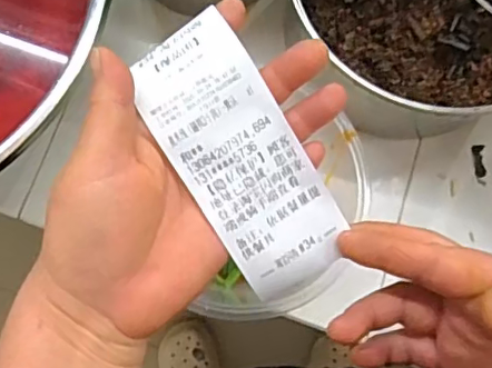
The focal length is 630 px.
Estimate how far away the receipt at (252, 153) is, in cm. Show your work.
Edges: (166, 39), (317, 278)
True size ≈ 13.2 cm
Size in pixels = √((317 - 166)² + (278 - 39)²) = 283 px
Distance from the camera = focal length · true size / size in pixels = 630 · 13.2 / 283 = 29.4 cm
